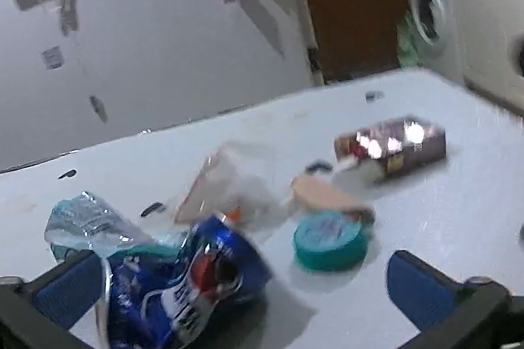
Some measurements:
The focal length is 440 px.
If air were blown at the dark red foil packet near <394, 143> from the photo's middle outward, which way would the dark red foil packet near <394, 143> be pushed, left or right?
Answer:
right
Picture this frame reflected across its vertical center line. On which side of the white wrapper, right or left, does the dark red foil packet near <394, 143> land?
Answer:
left
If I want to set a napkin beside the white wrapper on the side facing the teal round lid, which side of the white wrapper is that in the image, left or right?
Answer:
right
